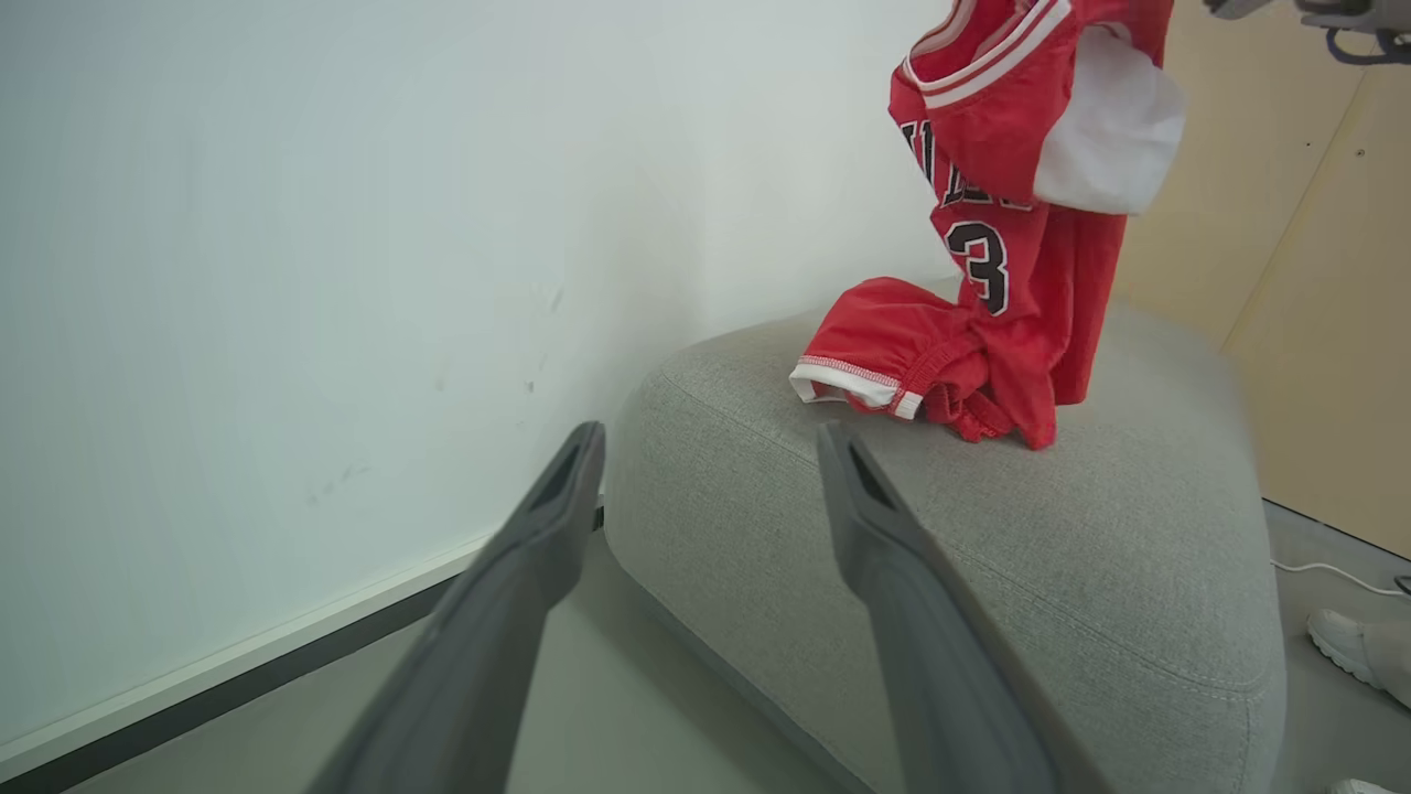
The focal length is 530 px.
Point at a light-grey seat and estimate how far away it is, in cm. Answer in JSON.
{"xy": [1099, 530], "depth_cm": 35.8}
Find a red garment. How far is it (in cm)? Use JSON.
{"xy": [987, 354], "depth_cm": 41.9}
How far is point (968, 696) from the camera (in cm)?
6.7
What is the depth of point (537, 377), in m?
0.570
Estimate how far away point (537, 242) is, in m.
0.505
